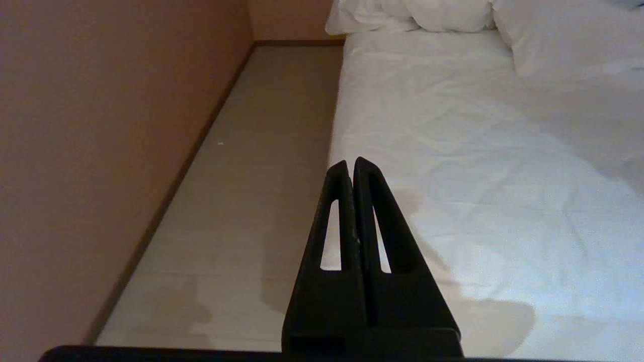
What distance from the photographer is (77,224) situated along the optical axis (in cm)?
88.9

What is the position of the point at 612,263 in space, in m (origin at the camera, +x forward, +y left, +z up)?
(0.481, -0.427, -0.113)

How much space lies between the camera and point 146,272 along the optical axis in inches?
44.40

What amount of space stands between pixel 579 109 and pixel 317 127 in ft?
3.575

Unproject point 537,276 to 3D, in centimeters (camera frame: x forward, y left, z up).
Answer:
(47.9, -31.5, -13.2)

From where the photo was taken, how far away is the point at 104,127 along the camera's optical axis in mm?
968

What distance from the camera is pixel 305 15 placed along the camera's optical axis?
2237 millimetres

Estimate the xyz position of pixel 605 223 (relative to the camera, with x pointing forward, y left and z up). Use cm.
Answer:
(52.2, -45.3, -6.0)

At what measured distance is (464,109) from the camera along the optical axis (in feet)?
2.480

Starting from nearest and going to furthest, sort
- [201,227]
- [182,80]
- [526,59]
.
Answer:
[526,59] → [201,227] → [182,80]

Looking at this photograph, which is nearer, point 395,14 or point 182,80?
point 395,14

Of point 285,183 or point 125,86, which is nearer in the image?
point 125,86

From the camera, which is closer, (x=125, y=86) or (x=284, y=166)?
(x=125, y=86)

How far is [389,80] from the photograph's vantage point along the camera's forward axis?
2.821 ft

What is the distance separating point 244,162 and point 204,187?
0.213 m

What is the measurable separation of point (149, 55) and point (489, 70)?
1119 millimetres

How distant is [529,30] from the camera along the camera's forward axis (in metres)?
0.880

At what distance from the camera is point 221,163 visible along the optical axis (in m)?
1.490

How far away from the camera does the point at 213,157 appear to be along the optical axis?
1.524 metres

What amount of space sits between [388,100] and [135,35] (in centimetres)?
88.4

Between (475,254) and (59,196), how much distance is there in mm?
964

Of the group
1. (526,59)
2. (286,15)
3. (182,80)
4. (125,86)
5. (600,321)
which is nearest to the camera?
(600,321)

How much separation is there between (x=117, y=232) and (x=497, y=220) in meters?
1.072
